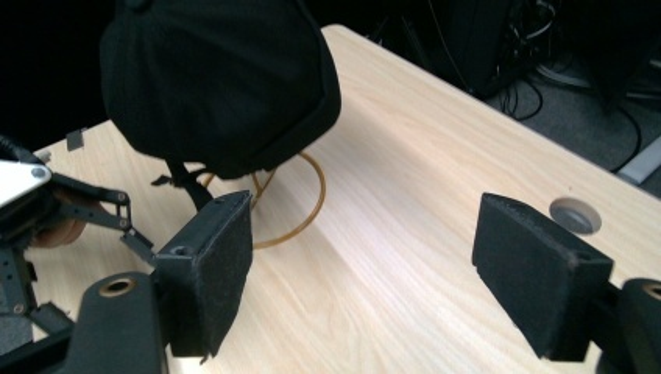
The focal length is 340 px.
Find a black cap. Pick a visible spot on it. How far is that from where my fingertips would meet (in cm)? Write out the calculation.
Where the fingertips would meet: at (356, 206), depth ≈ 11.2 cm
Black cap: at (219, 77), depth ≈ 22.0 cm
Ahead = object depth - fingertip depth = 22.0 - 11.2 = 10.8 cm
Right of the fingertips ≈ -8.1 cm
Down from the fingertips ≈ -7.8 cm
Straight-line distance = √(ahead² + right² + down²) = √(10.8² + (-8.1)² + (-7.8)²) = 15.6 cm
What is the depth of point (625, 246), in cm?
33.5
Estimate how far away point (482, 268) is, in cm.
9.5
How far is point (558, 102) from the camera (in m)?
1.431
